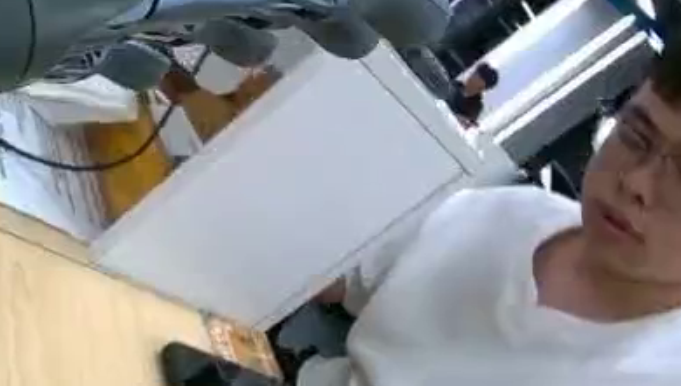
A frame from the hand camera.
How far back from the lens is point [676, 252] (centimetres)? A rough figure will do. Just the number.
60
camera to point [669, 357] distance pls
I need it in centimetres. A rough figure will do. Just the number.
63
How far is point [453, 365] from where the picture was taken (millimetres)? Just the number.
703
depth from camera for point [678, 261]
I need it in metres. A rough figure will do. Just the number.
0.60
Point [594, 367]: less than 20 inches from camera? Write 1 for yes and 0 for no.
0
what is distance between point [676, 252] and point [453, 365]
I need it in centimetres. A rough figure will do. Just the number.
21
